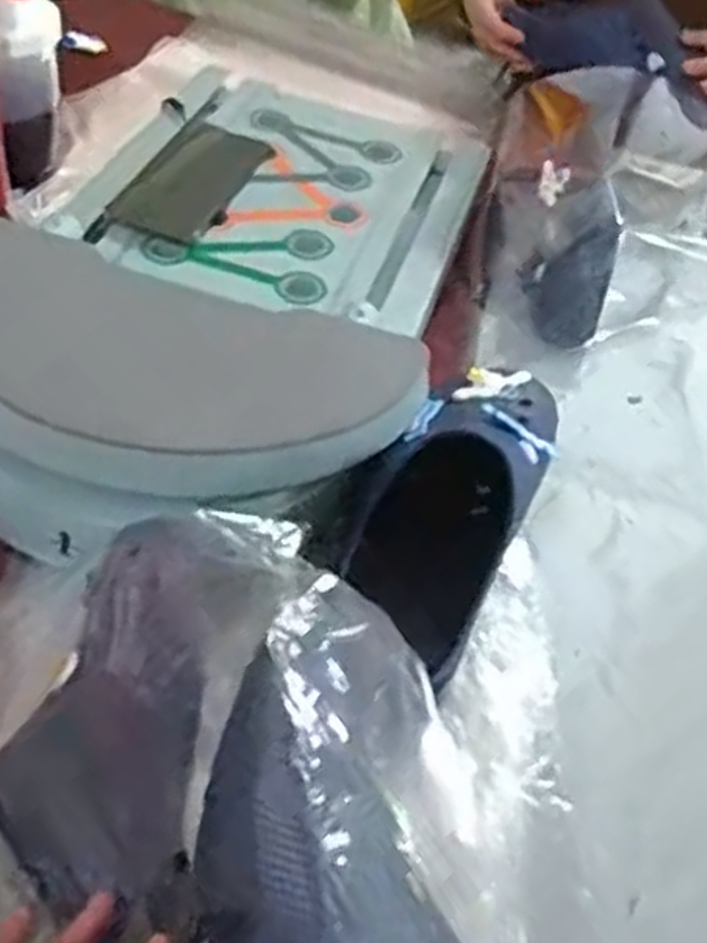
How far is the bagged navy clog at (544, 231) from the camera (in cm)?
90.0
